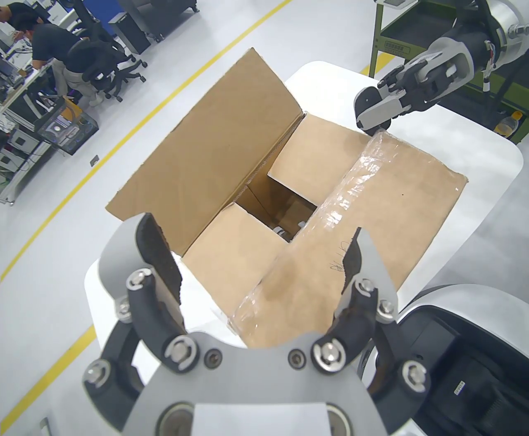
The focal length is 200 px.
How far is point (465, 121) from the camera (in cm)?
38.6
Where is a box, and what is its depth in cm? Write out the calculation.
Location: (246, 165)
Edge pixels: (210, 293), (353, 131)
Apparent span = √((353 - 210)² + (293 - 131)²) = 216 px
Real span ≈ 30.6 cm
Depth = focal length × real span / apparent span = 200 × 30.6 / 216 = 28.3 cm
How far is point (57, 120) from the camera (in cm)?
194.8
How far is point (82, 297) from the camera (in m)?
1.367
